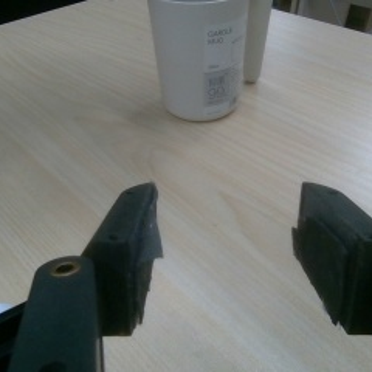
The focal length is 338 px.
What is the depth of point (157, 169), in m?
0.248
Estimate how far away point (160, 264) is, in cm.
19.2
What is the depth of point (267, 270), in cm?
18.8
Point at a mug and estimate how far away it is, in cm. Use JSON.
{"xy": [203, 58], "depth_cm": 24.4}
